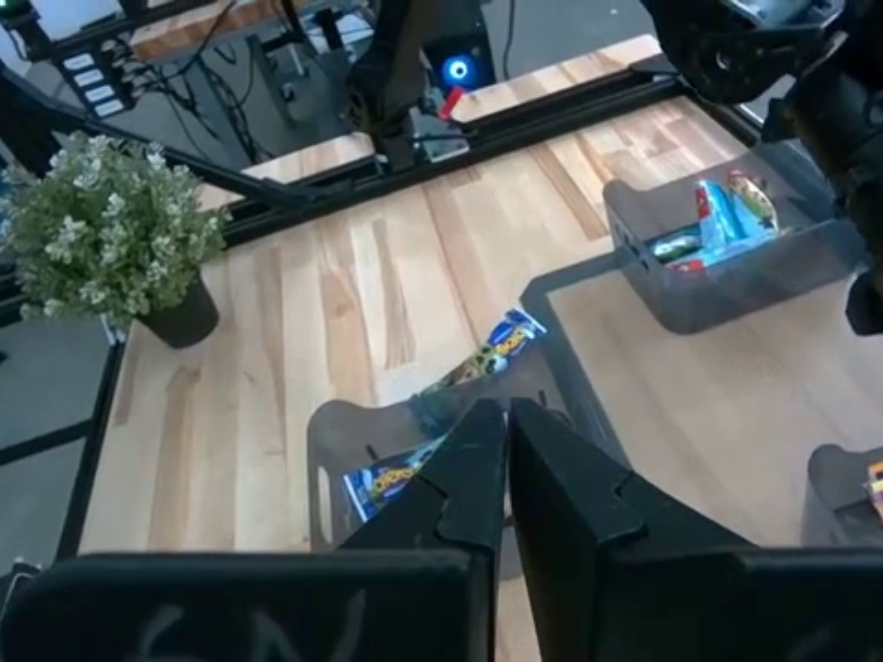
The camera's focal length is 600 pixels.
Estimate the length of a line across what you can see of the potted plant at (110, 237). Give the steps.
Real size ≈ 15.7 cm
Opposite edges: (98, 315), (126, 144)
Apparent size = √((126 − 98)² + (315 − 144)²) = 173 px
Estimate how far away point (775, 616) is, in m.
0.035
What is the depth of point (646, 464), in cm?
43.3
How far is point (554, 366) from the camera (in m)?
0.509
